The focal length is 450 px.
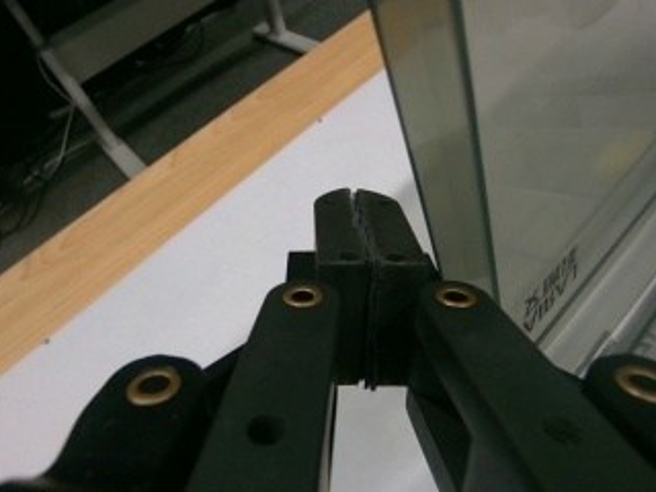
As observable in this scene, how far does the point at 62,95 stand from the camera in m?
1.408

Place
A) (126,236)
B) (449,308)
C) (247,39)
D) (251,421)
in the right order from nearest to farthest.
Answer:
(251,421), (449,308), (126,236), (247,39)

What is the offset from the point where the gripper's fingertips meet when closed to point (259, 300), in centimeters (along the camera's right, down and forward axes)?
(-3.7, 3.1, 10.8)

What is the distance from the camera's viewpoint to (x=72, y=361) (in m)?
0.215

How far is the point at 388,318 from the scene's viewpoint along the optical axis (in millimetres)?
88

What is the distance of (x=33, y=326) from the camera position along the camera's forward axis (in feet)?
0.850

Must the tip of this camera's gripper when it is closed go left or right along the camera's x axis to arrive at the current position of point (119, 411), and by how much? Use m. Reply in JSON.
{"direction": "left", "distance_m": 0.030}

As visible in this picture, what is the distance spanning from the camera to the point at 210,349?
8.04 inches

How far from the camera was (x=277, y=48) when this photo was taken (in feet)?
5.757

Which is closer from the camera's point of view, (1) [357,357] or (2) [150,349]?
(1) [357,357]

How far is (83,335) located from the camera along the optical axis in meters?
0.224

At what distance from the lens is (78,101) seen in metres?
1.348

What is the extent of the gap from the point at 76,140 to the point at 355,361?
181.7 centimetres

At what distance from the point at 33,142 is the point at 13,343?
1.622 meters

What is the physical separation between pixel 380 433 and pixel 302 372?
121mm

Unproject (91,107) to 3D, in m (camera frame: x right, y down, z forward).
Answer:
(-0.745, -0.435, 1.385)

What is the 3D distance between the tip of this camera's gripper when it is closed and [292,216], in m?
0.139

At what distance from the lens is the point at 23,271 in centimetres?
29.0

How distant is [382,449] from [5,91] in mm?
1744

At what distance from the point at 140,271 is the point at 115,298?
0.73 inches

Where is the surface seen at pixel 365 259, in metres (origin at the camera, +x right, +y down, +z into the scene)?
(0.007, 0.003, 0.088)

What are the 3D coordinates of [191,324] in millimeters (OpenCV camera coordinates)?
(-66, 38, 215)

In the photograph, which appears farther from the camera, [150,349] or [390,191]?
[390,191]

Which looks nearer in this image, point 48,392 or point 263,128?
point 48,392

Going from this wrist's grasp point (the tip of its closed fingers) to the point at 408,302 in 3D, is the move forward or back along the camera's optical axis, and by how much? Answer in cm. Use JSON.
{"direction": "back", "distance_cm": 2.0}

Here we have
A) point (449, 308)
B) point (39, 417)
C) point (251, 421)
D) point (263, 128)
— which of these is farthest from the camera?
point (263, 128)

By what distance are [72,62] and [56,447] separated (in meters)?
1.459
